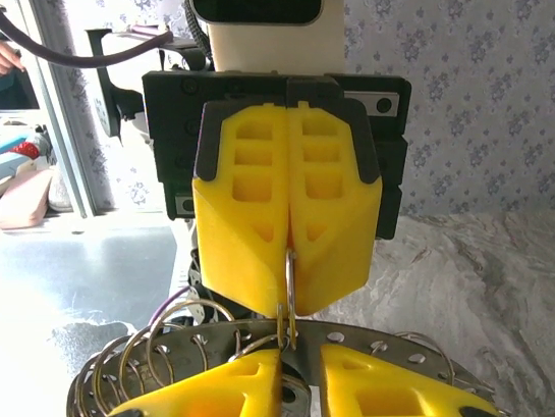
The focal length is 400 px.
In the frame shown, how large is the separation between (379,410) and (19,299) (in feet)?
2.018

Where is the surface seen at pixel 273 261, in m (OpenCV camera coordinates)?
(-0.001, 0.012, 0.090)

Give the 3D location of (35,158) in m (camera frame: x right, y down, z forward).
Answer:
(-0.518, -0.106, 0.872)

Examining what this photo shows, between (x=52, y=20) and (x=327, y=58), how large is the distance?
57.2 centimetres

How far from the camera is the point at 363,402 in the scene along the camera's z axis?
6.9cm

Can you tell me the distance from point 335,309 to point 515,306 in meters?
0.260

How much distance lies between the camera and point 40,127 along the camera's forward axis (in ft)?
3.186

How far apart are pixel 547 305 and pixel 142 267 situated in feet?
1.963

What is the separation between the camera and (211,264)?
0.353ft

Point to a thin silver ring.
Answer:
(288, 276)

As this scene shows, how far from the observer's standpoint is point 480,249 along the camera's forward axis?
0.654 meters

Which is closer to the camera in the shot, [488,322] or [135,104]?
[135,104]

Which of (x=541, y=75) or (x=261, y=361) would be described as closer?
(x=261, y=361)

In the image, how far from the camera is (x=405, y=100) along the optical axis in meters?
0.159

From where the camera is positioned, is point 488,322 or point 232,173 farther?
point 488,322

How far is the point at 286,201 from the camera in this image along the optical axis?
0.101 metres

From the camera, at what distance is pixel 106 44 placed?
414 mm

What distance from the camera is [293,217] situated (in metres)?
0.097
